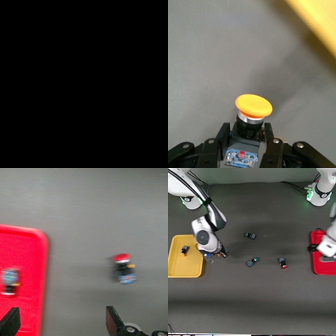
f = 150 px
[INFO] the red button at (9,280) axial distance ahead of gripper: 22.0 cm
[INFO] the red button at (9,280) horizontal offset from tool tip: 15.6 cm to the left
